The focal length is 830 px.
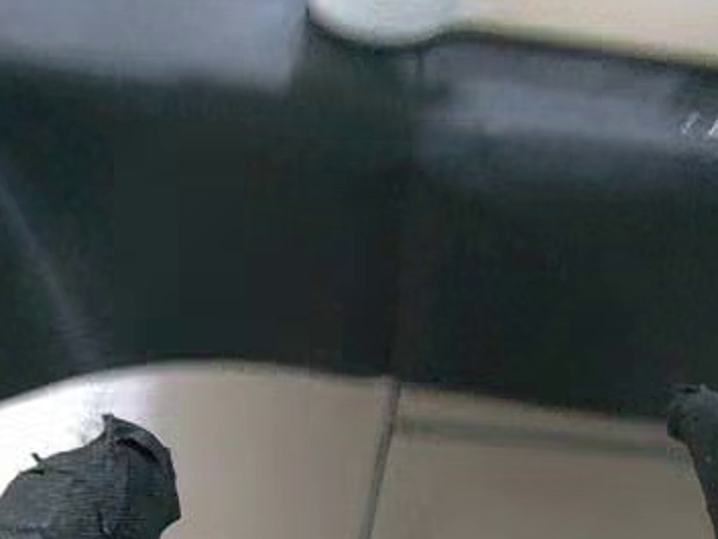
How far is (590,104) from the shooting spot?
302mm

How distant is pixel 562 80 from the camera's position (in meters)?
0.31

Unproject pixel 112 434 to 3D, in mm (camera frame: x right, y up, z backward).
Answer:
(-29, -19, -95)

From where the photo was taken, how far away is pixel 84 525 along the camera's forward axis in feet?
0.25

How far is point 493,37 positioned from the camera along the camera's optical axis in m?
0.33

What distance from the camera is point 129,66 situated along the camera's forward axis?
1.009 feet

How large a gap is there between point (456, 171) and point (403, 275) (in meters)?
0.05

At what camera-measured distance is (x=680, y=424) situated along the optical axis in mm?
107

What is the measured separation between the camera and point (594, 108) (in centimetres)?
30.0

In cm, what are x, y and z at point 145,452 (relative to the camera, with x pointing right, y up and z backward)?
(-2.4, -2.1, -9.3)

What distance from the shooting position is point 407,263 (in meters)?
0.32

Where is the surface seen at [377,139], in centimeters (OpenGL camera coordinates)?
(0.7, 4.5, -29.8)

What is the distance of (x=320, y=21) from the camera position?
1.062 ft

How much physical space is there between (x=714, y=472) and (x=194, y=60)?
0.851 feet
